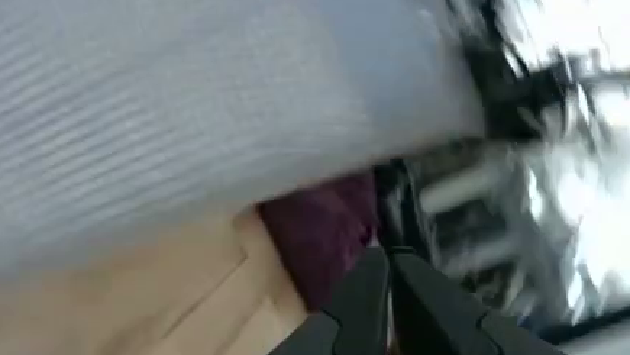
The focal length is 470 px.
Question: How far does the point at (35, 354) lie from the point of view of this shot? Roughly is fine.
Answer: Around 21 cm.

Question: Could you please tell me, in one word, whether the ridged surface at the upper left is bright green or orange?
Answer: Grey

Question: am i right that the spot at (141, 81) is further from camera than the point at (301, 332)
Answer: yes

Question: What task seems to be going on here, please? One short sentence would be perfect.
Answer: The gripper seems to be moving in among some items, perhaps to pick one up, though the blur makes it hard to be sure.

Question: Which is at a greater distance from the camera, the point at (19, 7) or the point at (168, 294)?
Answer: I'd go with the point at (168, 294).

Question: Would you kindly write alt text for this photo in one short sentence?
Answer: Blurry close-up of a dark gripper near a ridged pale surface, with tan, dark maroon and shiny items around it.

